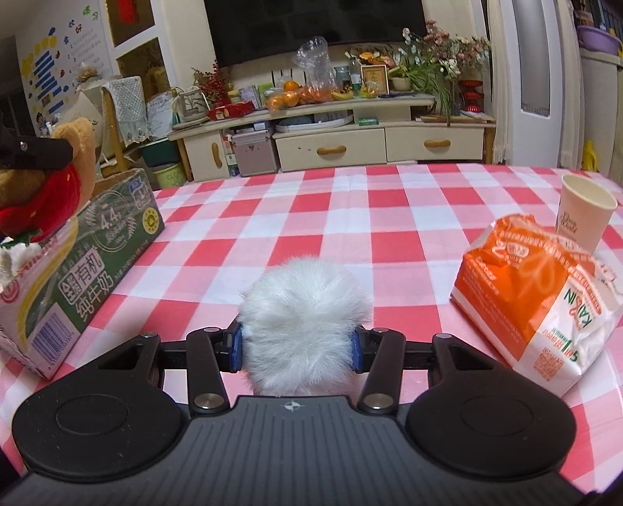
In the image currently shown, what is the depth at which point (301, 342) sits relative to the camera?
112 millimetres

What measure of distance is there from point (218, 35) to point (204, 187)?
1.312 m

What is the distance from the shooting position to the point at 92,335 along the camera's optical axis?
239 millimetres

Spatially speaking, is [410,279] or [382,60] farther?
[382,60]

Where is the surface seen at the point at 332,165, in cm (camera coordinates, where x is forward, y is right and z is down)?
(136.0, 17.6, -38.3)

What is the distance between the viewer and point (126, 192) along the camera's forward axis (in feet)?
1.073

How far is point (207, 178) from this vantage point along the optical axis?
154.6 centimetres

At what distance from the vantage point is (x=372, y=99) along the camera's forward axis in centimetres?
117.8

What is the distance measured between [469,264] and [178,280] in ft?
0.907

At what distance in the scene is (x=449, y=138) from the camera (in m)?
1.181

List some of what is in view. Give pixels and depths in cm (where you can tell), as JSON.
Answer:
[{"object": "fluffy white plush", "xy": [303, 311], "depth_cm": 11.6}, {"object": "bear", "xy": [50, 182], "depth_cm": 12.3}, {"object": "paper cup", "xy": [584, 210]}, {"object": "box", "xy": [89, 249], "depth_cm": 26.5}, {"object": "red-and-white checked cloth", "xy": [350, 210], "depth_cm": 36.1}, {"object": "orange bread bag", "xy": [537, 296], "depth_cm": 12.4}]

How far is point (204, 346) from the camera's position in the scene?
8.6 centimetres

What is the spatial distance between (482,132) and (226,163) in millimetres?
1322

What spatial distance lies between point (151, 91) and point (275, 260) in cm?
189.2

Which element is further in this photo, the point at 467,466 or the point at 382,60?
the point at 382,60

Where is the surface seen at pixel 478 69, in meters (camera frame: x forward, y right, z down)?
(1.104, 0.973, -0.938)

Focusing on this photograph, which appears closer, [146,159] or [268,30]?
[268,30]

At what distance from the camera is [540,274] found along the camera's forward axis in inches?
5.00
